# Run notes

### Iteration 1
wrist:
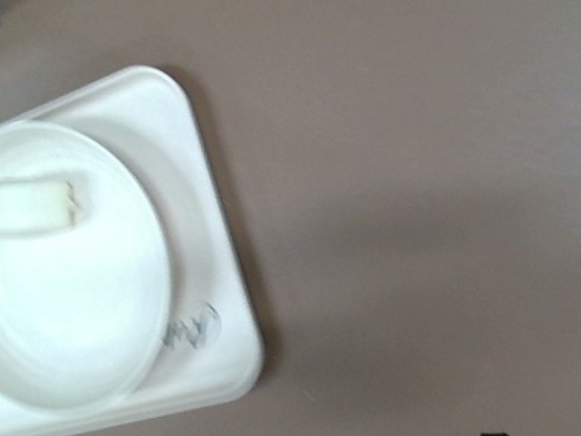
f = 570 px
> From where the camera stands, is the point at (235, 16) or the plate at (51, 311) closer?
the point at (235, 16)
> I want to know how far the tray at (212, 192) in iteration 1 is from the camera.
approximately 37 cm

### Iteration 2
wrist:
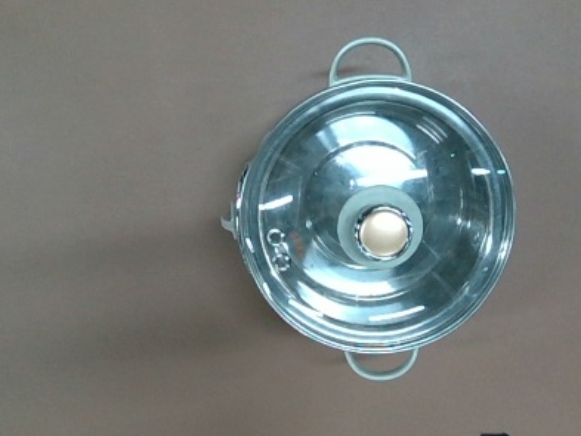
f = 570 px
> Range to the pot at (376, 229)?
approximately 44 cm
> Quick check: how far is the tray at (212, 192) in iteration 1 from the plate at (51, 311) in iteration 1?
approximately 16 cm
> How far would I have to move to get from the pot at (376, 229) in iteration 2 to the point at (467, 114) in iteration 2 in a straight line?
approximately 13 cm
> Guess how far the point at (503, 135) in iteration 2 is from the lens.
approximately 60 cm
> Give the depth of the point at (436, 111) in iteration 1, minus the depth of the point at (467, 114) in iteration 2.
-15 cm
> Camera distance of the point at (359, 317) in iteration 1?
approximately 35 cm
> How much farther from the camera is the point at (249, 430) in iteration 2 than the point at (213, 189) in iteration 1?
29 cm
